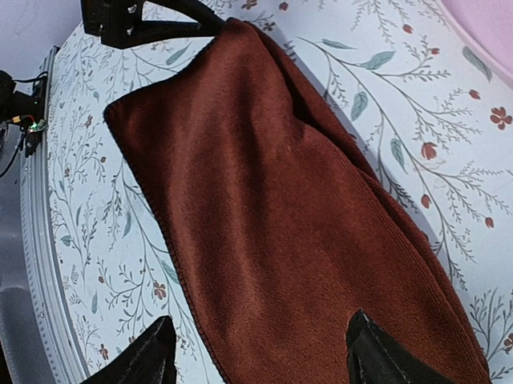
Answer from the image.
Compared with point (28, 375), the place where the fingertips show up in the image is higher.
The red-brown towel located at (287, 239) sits 73 millimetres from the gripper's fingertips.
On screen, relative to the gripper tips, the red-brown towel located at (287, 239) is higher.
